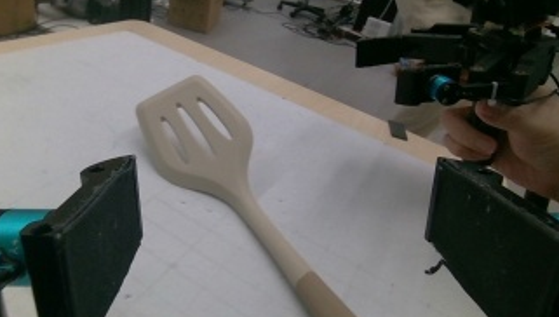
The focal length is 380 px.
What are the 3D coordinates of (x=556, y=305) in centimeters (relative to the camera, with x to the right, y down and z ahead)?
(4.6, 2.5, 6.7)

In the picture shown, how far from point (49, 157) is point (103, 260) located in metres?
0.232

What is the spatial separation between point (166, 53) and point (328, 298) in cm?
38.4

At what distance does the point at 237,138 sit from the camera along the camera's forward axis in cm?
29.0

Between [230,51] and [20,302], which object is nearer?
[20,302]

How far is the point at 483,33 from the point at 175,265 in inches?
10.61

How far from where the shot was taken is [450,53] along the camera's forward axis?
1.002ft

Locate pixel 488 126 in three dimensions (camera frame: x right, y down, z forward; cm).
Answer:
(17.1, -2.7, 32.5)

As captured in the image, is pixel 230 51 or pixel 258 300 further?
pixel 230 51

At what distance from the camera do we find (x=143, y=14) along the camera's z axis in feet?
4.106

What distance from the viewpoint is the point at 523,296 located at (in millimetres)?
72

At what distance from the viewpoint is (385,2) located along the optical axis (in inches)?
127.86

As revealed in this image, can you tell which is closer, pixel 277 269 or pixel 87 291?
pixel 87 291

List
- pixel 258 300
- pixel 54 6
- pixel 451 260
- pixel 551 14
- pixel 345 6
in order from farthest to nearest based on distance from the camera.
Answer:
pixel 345 6
pixel 54 6
pixel 551 14
pixel 258 300
pixel 451 260

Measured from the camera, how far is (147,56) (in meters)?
0.457

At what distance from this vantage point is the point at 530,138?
0.292 meters

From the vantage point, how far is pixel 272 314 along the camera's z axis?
0.211 metres

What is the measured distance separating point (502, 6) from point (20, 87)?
0.396 meters

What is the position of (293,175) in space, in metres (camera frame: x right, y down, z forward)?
(0.011, 0.014, 0.327)

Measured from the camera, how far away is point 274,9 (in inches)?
141.33

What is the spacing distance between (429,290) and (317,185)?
0.113 m

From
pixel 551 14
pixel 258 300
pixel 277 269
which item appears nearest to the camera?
pixel 258 300

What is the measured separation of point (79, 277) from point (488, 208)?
0.082 m
